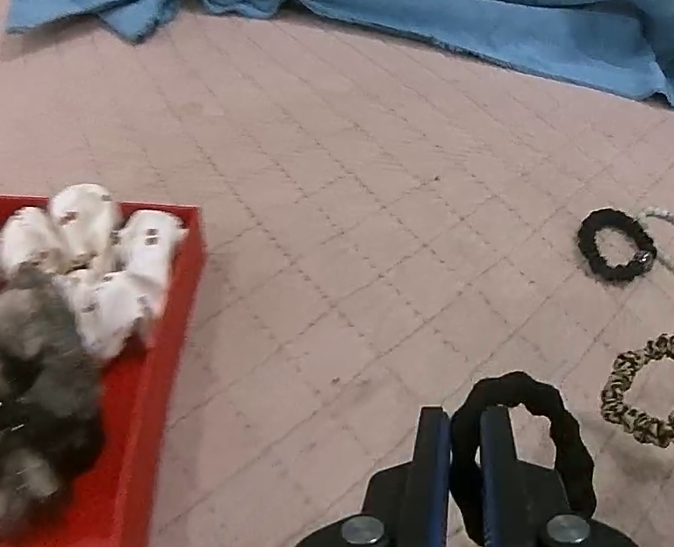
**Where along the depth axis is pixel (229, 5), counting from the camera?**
19 inches

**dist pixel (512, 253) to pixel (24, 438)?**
10 inches

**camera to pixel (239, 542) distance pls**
7 inches

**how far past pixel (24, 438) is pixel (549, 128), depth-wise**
8 inches

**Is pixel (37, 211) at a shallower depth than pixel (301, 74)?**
Yes

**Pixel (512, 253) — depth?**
11 inches

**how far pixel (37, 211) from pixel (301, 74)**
10 inches

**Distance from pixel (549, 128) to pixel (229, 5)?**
13 inches

